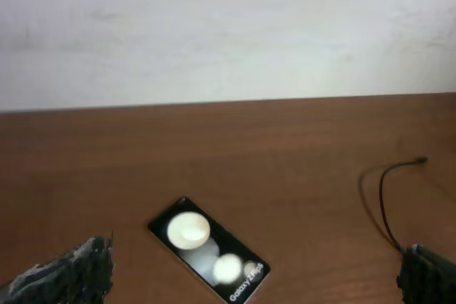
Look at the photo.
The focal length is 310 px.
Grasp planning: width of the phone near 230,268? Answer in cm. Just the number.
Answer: 7
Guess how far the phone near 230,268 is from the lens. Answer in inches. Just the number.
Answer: 15
